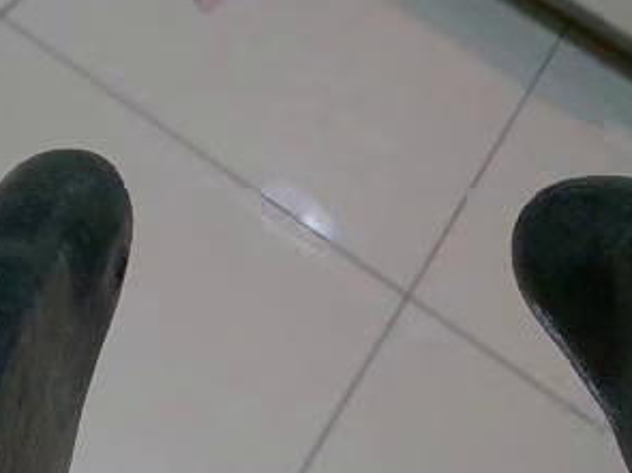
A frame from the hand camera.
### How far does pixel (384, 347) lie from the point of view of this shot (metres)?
0.795 metres

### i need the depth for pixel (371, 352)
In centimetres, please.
79.2 centimetres

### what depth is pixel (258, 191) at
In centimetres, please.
82.1 centimetres

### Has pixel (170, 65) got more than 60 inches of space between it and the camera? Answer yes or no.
no

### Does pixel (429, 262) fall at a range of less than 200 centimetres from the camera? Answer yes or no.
yes

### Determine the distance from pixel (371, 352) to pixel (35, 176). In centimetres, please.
71.5 centimetres

